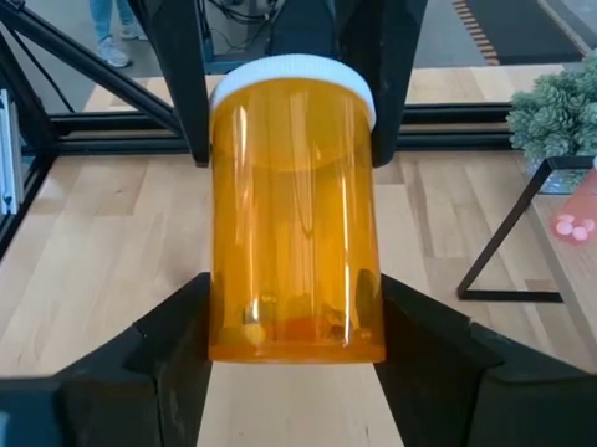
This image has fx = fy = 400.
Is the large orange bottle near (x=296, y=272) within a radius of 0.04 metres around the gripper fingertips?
Yep
